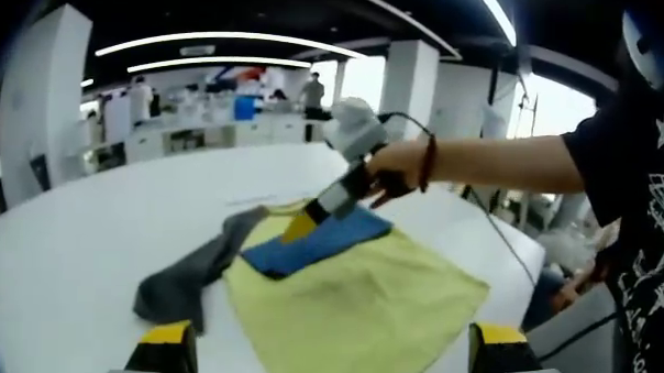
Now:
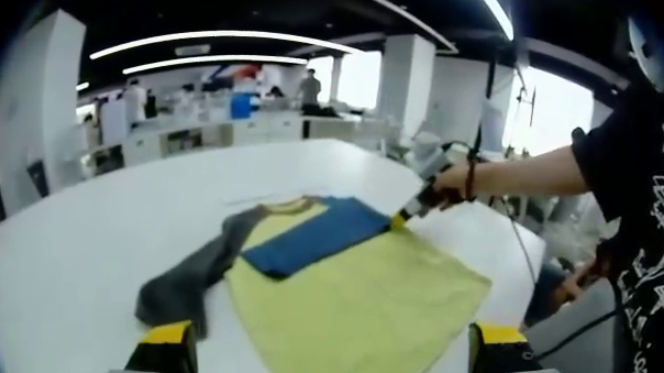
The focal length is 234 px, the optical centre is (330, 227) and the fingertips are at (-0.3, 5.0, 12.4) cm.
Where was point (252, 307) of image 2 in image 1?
[250, 306]
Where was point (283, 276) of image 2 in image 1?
[281, 276]
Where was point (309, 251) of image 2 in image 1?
[308, 252]
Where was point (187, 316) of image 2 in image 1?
[186, 315]
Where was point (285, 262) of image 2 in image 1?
[283, 262]
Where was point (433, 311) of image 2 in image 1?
[430, 314]
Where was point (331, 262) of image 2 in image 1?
[329, 263]
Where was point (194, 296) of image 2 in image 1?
[192, 294]
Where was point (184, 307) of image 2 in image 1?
[183, 305]
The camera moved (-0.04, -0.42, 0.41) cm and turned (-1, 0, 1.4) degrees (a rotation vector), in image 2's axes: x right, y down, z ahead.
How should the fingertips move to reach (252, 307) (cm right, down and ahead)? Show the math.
In image 1: (250, 306)
Lens distortion: small
Without the rotation = (250, 306) rotated by (1, 0, -1.4) degrees = (252, 303)
Disparity in y = 303 - 307 = -4 px, too small to triangulate
Estimated depth ≈ 27.2 cm
Right of the camera ≈ -9.9 cm
Down from the camera ≈ 10.2 cm
From the fingertips = (right, down, depth) - fingertips = (-9.9, 10.2, 27.2) - (-0.3, 5.0, 12.4) = (-9.6, 5.2, 14.8) cm
Would closing now pinch that exact spot? no
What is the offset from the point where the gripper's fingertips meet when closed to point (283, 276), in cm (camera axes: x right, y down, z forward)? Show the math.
In image 1: (281, 276)
Lens distortion: small
Without the rotation = (281, 276) rotated by (1, 0, -1.4) degrees = (282, 273)
Disparity in y = 273 - 276 = -3 px, too small to triangulate
Estimated depth ≈ 32.5 cm
Right of the camera ≈ -6.8 cm
Down from the camera ≈ 7.1 cm
From the fingertips = (right, down, depth) - fingertips = (-6.8, 7.1, 32.5) - (-0.3, 5.0, 12.4) = (-6.5, 2.1, 20.1) cm
Would closing now pinch that exact spot? no
